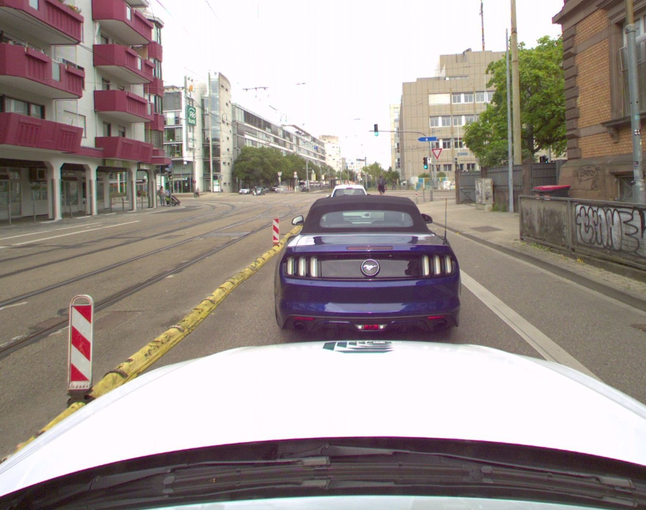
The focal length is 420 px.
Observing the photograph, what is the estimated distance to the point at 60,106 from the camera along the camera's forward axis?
22.0 m

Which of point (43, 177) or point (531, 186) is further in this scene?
point (43, 177)

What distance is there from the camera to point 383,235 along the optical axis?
4.11m

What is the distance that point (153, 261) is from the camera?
9.02 metres

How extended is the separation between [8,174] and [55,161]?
4584 mm

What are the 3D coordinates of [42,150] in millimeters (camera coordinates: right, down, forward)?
(-13173, -4996, 20239)

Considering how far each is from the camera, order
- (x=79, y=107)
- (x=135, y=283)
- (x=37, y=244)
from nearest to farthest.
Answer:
1. (x=135, y=283)
2. (x=37, y=244)
3. (x=79, y=107)

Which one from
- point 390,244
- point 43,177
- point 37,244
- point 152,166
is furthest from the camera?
point 152,166

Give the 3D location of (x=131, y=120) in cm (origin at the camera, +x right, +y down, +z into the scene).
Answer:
(-1296, -917, 2842)

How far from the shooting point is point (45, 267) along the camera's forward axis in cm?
906

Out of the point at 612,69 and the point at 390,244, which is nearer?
the point at 390,244

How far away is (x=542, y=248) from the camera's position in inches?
324

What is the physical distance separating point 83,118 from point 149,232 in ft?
44.6

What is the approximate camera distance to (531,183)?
14.0 metres

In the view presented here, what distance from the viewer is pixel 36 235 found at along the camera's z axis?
16.2 m

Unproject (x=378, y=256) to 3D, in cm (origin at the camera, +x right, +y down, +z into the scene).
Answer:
(50, -1, 372)

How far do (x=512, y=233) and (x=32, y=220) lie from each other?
2384cm

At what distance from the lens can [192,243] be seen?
1168 cm

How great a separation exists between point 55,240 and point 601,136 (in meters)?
16.5

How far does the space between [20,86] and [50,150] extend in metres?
3.10

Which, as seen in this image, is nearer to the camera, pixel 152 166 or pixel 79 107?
pixel 79 107

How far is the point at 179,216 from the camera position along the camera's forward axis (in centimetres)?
2363

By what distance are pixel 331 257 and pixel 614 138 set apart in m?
9.40
